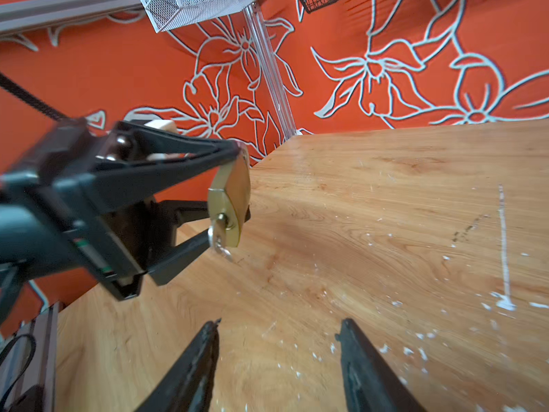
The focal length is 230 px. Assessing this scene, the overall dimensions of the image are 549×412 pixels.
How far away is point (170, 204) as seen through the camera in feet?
0.637

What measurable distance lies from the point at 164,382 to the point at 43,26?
603mm

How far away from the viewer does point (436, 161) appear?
37.9cm

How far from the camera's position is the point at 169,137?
5.91 inches

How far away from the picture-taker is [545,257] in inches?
8.26

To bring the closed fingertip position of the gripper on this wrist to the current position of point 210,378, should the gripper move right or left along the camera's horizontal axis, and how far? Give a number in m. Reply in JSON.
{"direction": "left", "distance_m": 0.024}

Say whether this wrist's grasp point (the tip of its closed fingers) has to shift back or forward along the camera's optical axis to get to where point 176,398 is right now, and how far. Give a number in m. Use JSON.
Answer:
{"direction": "back", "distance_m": 0.034}

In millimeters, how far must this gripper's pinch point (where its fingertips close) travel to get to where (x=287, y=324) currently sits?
175

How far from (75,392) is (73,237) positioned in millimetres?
291

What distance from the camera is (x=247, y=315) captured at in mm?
285

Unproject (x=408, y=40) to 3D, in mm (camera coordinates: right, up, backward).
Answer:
(271, 313, -451)

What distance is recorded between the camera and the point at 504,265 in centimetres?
21.7

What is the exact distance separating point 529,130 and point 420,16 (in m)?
0.265

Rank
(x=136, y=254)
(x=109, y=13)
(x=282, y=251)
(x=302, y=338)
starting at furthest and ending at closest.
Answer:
(x=109, y=13), (x=282, y=251), (x=302, y=338), (x=136, y=254)

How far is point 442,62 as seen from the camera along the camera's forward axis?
1.426 feet

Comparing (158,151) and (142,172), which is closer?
(142,172)

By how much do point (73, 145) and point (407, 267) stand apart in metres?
0.297

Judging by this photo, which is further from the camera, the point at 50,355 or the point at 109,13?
the point at 109,13

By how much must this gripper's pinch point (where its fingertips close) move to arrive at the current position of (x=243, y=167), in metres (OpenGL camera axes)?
(-0.022, 0.072, -0.057)

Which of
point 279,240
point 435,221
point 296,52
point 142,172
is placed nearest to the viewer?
point 142,172

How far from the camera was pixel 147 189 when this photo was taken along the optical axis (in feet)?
0.402

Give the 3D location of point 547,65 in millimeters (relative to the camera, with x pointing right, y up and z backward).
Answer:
(430, 207, -349)

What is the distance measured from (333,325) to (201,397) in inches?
7.25

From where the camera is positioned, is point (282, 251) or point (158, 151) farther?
point (282, 251)

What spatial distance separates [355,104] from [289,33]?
0.259 m

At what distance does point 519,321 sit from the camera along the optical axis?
0.598ft

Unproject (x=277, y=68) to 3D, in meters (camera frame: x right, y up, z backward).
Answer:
(0.010, 0.403, -0.713)
